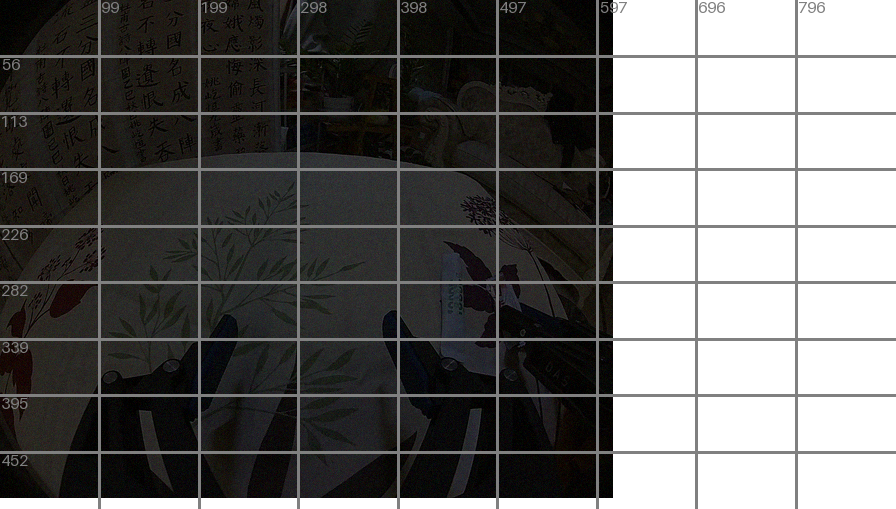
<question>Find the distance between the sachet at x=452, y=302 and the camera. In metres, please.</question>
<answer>0.154 m</answer>
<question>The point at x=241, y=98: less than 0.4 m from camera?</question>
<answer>No</answer>
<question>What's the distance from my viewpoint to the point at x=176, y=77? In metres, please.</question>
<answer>0.513 m</answer>
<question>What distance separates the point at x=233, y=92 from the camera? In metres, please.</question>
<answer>0.689 m</answer>
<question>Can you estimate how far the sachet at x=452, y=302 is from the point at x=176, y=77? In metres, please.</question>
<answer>0.914 m</answer>
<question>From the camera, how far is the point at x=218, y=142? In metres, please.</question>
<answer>0.786 m</answer>
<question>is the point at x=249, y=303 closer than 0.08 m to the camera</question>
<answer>No</answer>
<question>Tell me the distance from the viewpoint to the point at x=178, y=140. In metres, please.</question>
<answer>0.667 m</answer>
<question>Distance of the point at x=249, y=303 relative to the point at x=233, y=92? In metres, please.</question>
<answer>0.875 m</answer>
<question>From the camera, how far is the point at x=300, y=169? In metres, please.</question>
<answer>0.316 m</answer>
